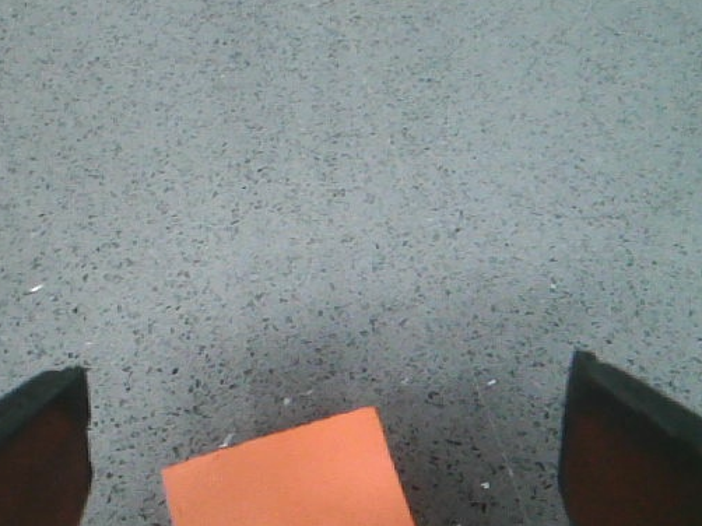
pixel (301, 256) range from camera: 27.9cm.
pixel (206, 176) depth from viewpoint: 29.3cm.
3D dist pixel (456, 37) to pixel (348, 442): 23.4cm.
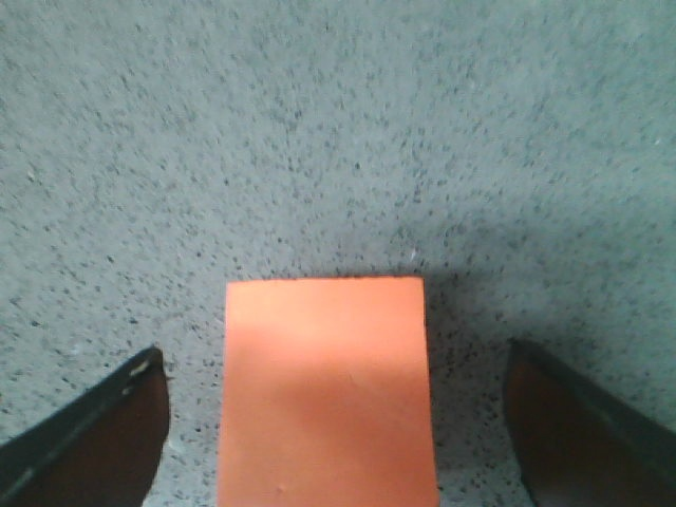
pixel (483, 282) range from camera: 21.7cm.
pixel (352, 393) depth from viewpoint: 14.7cm.
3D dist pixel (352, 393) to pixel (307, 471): 2.3cm.
